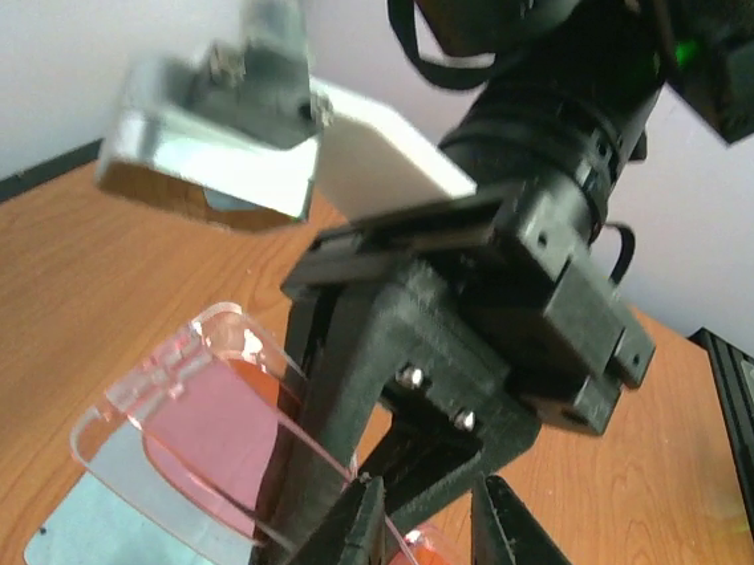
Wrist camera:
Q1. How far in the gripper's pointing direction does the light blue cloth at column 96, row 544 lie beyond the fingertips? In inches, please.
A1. About 4.7 inches along the axis.

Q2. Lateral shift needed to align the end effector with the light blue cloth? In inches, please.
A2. 6.7 inches left, approximately.

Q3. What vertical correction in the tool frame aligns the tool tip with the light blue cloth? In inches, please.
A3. Offset is 5.7 inches down.

